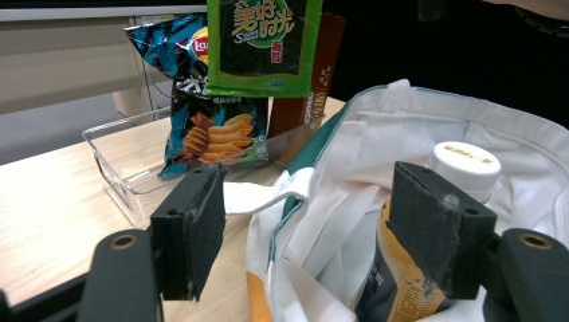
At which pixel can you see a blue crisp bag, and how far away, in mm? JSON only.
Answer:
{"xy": [203, 101], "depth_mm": 327}

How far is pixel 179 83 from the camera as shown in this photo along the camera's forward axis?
0.33m

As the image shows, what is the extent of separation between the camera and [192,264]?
7.1cm

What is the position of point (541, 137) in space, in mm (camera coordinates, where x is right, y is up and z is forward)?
(260, 24, 292)

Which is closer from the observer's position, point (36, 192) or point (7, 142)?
point (36, 192)

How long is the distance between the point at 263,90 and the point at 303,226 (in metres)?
0.15

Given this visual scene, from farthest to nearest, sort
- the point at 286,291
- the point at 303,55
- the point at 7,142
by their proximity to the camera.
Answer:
the point at 7,142, the point at 303,55, the point at 286,291

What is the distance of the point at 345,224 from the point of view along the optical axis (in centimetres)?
31.1

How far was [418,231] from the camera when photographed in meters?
0.09

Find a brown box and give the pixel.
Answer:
(316, 81)

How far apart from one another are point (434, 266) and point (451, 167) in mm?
68

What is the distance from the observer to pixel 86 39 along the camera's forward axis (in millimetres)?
1307

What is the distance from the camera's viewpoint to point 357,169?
1.066 feet

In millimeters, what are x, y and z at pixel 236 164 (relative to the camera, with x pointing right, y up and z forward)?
(-57, -4, 349)

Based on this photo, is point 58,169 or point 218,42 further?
point 58,169

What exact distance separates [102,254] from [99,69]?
5.397ft

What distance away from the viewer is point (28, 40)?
3.813 feet

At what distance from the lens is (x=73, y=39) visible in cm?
127.0

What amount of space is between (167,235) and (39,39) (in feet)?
5.16
